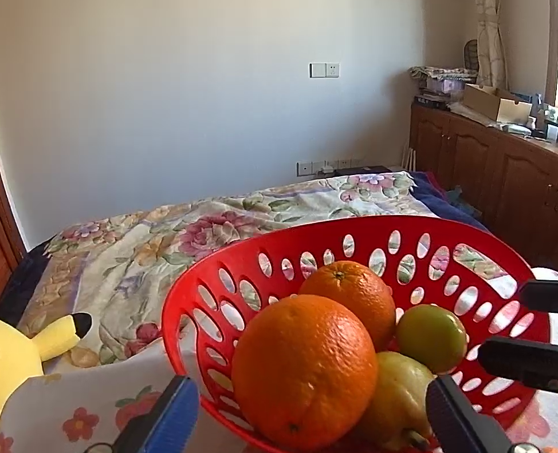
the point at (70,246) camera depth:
103 centimeters
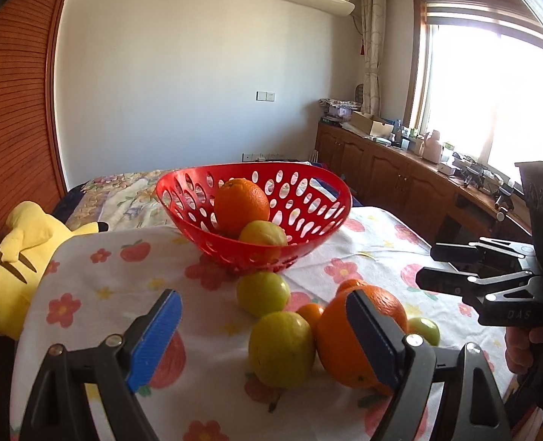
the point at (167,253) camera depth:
30 centimeters
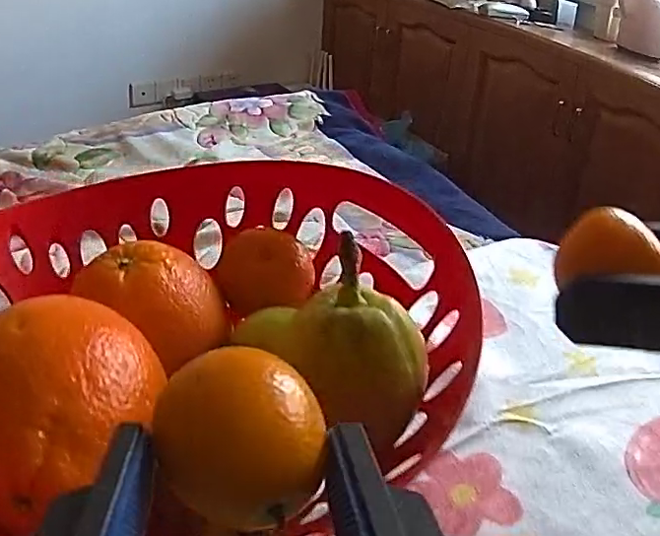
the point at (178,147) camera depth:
119 centimeters
